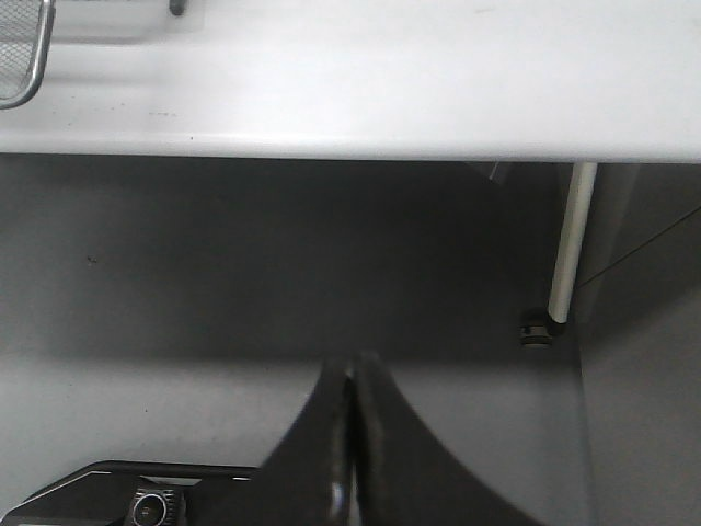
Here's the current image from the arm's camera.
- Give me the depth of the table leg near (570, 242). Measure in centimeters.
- 88.5 cm
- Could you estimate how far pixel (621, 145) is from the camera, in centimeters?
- 40.0 cm
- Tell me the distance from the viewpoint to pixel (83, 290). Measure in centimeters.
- 110.6 cm
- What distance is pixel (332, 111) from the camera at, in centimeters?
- 40.7 cm
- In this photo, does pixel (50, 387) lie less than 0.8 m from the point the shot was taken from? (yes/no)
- no
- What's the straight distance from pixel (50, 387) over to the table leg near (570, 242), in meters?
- 0.982 m
